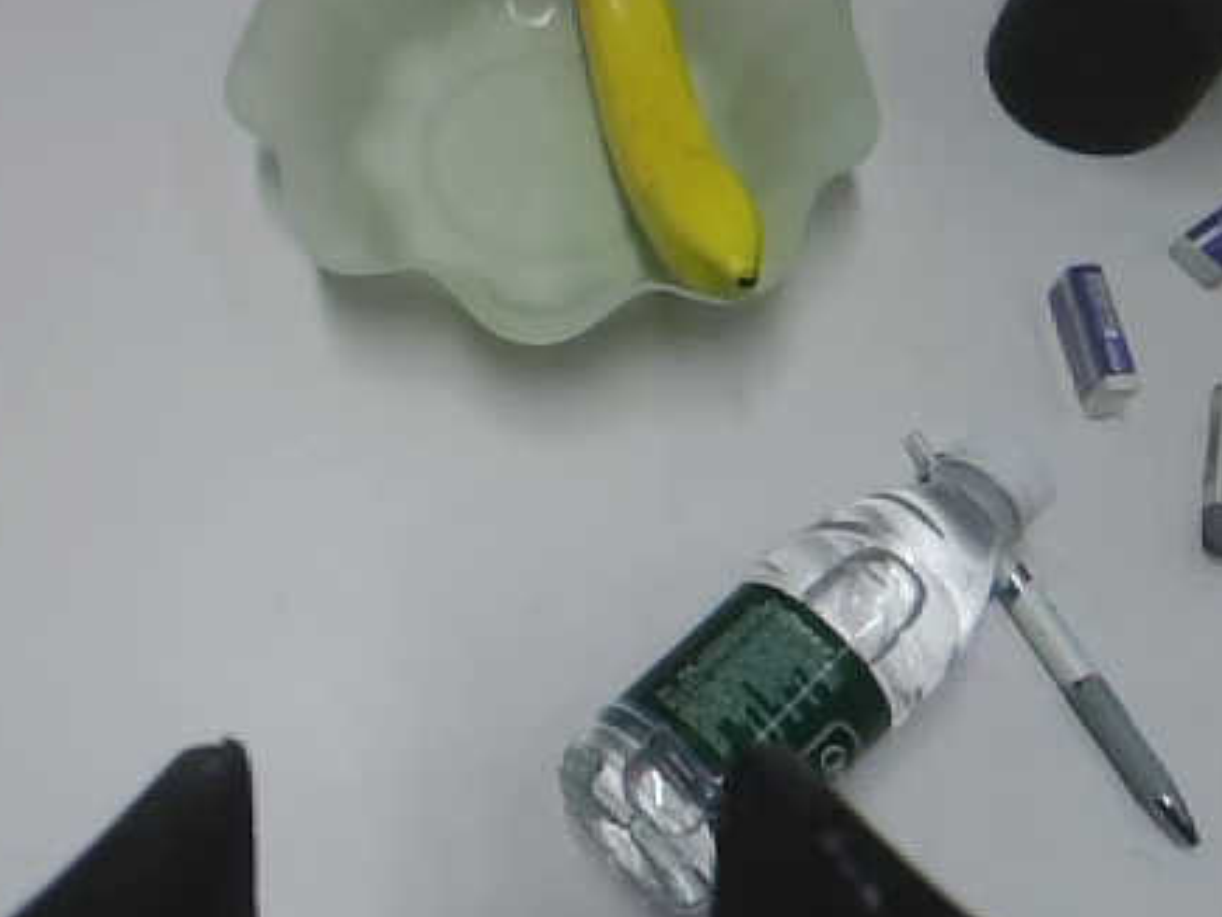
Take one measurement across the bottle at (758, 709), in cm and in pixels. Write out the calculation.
Real span ≈ 18.0 cm
Endpoints: (604, 855), (1030, 452)
Span in pixels = √((1030 − 604)² + (855 − 452)²) = 586 px
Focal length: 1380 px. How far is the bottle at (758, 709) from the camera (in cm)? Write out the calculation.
Distance = focal length × real span / span in pixels = 1380 × 18.0 / 586 = 42.4 cm
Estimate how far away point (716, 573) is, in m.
0.449
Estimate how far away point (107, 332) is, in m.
0.485
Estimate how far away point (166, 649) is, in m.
0.442
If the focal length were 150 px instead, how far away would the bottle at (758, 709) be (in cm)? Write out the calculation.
Distance = focal length × real span / span in pixels = 150 × 18.0 / 586 = 4.6 cm
